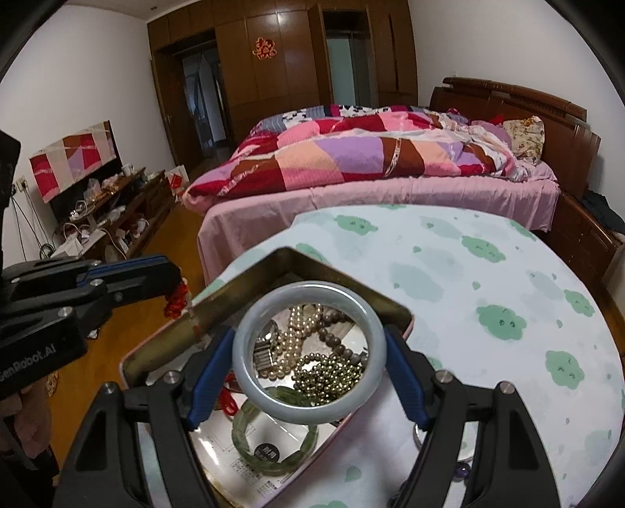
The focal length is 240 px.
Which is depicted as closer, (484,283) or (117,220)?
(484,283)

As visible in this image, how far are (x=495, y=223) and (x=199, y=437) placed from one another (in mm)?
469

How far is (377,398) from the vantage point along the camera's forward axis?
0.535 ft

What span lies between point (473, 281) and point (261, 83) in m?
3.25

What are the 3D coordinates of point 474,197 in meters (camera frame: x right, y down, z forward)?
(0.704, -0.290, 0.786)

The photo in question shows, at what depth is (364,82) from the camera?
8.600 feet

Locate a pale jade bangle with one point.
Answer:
(310, 351)

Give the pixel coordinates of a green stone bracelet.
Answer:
(273, 449)

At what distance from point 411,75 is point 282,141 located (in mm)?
2939

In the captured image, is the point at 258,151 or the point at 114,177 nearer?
the point at 258,151

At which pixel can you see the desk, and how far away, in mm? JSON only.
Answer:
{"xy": [488, 281], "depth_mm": 225}

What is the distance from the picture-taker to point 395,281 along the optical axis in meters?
0.25

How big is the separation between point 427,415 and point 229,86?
134.35 inches

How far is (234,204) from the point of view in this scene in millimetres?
799

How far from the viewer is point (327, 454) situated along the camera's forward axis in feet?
0.44

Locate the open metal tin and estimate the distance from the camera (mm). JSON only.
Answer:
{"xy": [305, 263], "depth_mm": 241}

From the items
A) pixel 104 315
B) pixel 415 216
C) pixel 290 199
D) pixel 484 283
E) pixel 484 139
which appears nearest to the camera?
pixel 104 315

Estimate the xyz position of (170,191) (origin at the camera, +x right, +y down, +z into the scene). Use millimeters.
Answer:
(-1340, -745, 2025)

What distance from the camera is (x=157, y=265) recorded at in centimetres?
10.4

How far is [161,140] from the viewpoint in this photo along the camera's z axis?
7.707 feet

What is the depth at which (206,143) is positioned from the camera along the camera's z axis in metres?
3.74
